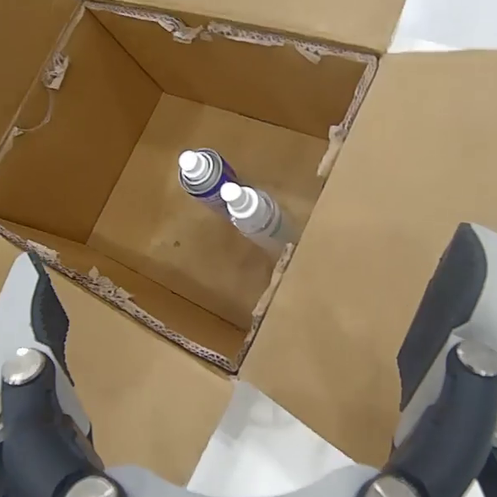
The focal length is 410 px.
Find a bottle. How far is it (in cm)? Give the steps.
Position in the image: (256, 213)
Edges: (238, 229), (274, 201)
Apparent size = √((274 − 238)² + (229 − 201)²) = 46 px
True size ≈ 3.7 cm
Depth = focal length × true size ÷ apparent size = 410 × 3.7 ÷ 46 = 33.0 cm
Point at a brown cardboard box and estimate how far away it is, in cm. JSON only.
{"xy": [236, 18], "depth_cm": 31.5}
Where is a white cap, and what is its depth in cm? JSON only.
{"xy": [195, 166], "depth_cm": 34.6}
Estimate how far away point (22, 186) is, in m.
0.407
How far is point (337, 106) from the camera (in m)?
0.353
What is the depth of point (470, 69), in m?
0.238
